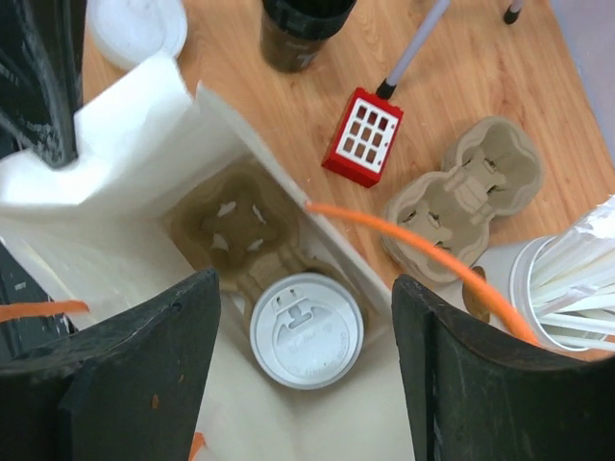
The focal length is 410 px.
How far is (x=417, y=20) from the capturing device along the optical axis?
1.790 feet

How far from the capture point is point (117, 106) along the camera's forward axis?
0.18m

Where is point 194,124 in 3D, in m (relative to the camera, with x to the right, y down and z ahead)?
(-0.057, -0.054, 0.211)

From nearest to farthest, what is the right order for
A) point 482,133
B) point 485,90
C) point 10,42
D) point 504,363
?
point 504,363 → point 10,42 → point 482,133 → point 485,90

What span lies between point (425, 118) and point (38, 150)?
452 millimetres

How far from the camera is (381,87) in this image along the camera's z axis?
0.49 meters

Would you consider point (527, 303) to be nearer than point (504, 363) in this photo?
No

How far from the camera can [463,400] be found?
7.2cm

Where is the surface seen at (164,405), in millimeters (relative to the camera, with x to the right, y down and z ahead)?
(-34, 42, 100)

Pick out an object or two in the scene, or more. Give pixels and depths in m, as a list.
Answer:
- beige pulp tray (231,226): 0.403 m
- dark open cup (304,29): 0.379 m
- white lid (306,329): 0.309 m

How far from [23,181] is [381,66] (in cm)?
44.5

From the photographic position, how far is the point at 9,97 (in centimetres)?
16.2

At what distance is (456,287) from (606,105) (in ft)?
1.32

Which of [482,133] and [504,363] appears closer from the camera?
[504,363]

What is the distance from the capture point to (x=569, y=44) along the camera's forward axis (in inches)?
23.99

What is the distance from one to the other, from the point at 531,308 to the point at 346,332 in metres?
0.17

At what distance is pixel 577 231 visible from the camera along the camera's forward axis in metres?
0.30

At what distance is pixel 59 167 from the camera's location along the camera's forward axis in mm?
182
